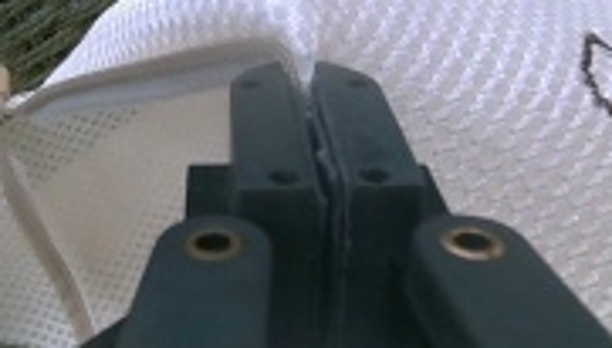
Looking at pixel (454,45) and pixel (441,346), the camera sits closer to pixel (441,346).
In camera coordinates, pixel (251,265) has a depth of 70 mm.
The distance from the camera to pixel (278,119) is 95 mm.
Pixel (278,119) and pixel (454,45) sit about 94 mm from each other.
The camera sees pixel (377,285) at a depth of 84 mm.
